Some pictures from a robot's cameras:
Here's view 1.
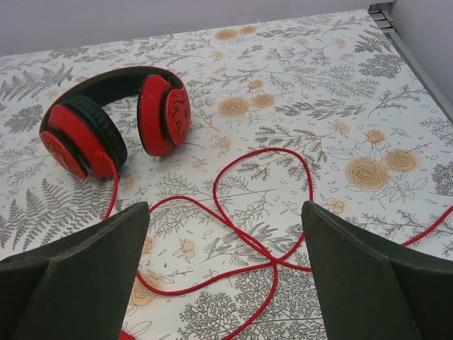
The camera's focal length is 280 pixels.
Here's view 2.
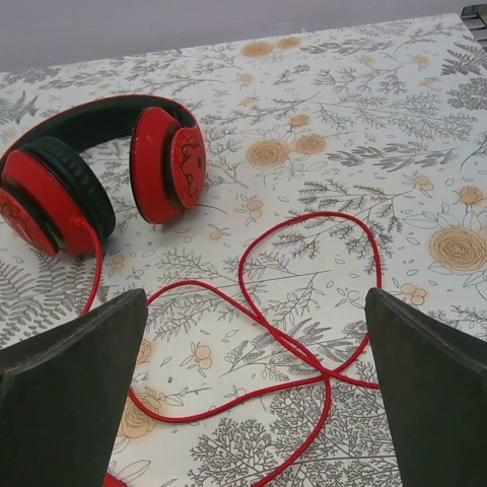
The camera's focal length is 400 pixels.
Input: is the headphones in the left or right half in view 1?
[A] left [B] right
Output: [A] left
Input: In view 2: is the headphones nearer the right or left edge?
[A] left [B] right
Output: [A] left
